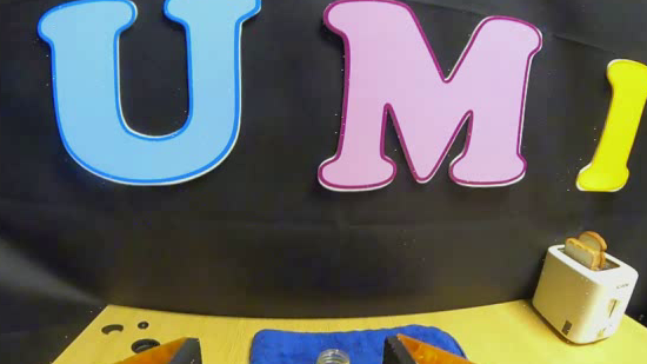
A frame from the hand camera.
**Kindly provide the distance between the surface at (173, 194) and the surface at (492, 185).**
51.0 cm

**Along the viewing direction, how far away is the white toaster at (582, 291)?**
56.5 cm

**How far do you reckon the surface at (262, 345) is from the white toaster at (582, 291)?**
59.4 cm

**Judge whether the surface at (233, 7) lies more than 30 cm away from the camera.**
Yes

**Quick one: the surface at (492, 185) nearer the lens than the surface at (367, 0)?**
No

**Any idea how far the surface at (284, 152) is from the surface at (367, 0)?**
27.3 cm

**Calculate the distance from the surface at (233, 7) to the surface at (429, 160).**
37.7 cm

